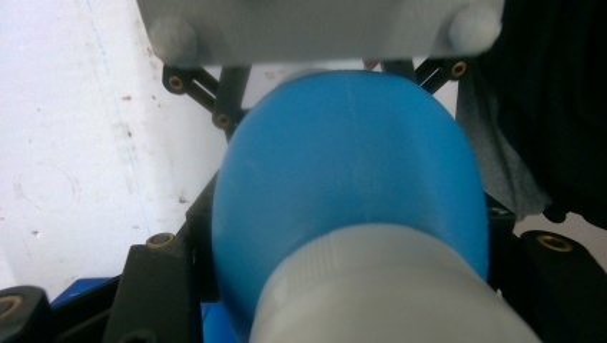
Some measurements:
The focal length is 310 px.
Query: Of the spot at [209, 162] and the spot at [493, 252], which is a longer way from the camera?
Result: spot at [209, 162]
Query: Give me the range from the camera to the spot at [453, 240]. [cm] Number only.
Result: 7.3
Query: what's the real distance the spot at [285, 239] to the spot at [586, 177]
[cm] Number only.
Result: 37.1
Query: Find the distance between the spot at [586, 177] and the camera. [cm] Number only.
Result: 30.9
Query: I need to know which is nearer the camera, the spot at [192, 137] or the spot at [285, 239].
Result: spot at [285, 239]
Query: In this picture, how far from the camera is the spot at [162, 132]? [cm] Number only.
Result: 27.8
